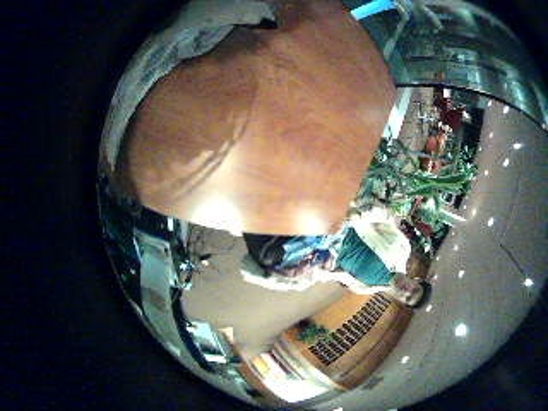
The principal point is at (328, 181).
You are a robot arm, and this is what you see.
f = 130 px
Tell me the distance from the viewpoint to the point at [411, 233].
around 4.611 m
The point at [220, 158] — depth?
around 0.159 m
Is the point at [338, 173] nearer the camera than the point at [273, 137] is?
no
